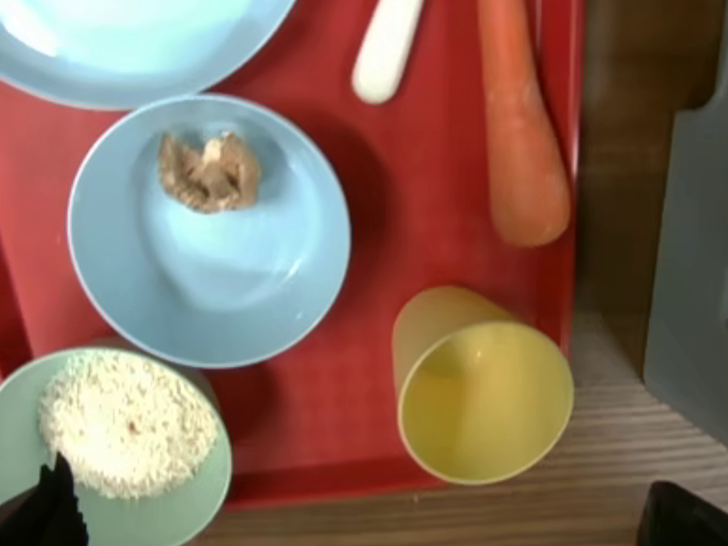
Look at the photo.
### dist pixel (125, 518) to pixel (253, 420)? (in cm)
Just about 8.3 centimetres.

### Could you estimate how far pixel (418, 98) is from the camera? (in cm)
Looks like 29.6 centimetres.

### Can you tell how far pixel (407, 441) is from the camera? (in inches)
The camera is 10.0 inches from pixel (407, 441).

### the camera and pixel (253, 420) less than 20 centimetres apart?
no

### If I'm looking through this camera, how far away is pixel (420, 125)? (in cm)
Roughly 30.0 centimetres.

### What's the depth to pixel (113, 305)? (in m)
It's about 0.270 metres away.

